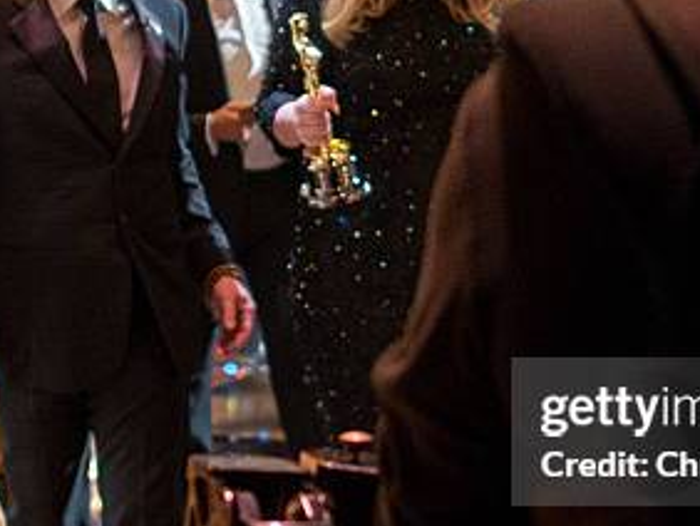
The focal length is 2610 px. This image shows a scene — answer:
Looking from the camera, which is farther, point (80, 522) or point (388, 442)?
point (80, 522)

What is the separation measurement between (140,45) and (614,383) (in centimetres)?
287

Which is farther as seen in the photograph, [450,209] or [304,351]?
[304,351]

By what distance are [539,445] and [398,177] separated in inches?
101

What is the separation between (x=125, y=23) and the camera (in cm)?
441

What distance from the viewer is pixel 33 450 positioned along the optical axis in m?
4.39

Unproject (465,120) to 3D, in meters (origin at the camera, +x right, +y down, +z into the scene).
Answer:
(0.07, -0.09, 1.63)

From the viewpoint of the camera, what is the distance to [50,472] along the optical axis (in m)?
4.42

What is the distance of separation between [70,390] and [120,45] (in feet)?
1.93

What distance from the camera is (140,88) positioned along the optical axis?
14.2 feet

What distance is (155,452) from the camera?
4.24 m

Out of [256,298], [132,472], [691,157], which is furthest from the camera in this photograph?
[256,298]

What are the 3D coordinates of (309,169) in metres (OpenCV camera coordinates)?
(-0.07, -0.15, 4.29)

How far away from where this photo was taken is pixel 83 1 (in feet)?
14.4

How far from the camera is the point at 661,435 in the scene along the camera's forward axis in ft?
5.33

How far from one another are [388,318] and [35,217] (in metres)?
0.60

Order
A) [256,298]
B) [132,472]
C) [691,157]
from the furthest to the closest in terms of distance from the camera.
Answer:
1. [256,298]
2. [132,472]
3. [691,157]

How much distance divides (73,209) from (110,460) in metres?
0.41

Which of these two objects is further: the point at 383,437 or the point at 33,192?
the point at 33,192

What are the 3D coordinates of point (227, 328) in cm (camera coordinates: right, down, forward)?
(-20, 11, 424)

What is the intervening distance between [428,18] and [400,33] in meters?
0.05

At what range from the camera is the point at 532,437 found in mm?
1642

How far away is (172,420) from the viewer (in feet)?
14.1
